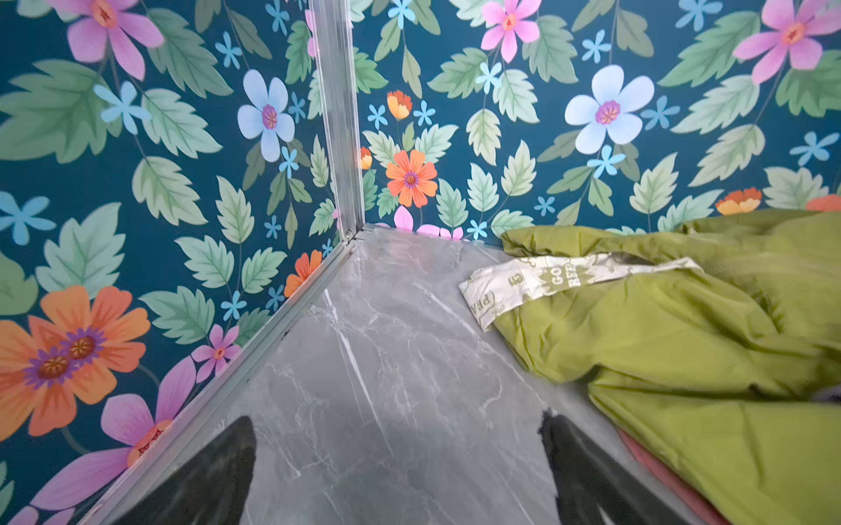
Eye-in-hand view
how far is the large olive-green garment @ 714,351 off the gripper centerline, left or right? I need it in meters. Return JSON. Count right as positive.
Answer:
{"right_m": 0.228}
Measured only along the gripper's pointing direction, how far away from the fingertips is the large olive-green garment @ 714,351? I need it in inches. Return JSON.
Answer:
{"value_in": 4.0}
